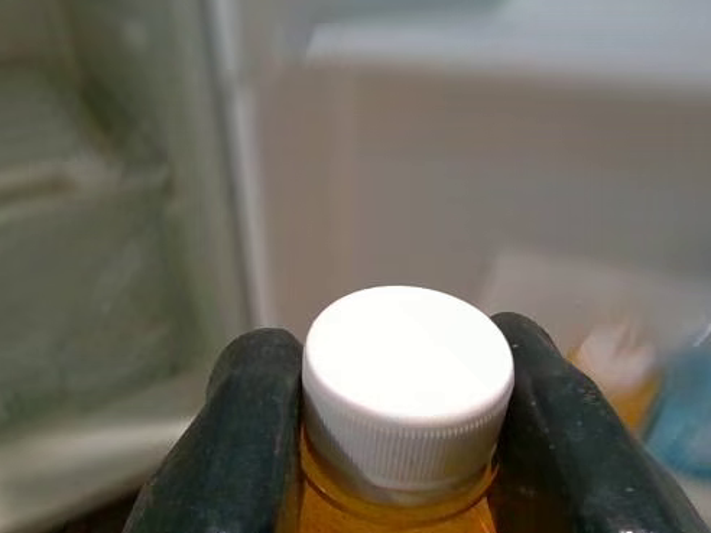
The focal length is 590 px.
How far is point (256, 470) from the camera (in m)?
0.06
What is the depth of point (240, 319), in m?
0.40
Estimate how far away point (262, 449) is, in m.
0.07
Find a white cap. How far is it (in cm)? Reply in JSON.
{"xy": [408, 370], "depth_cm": 7.5}
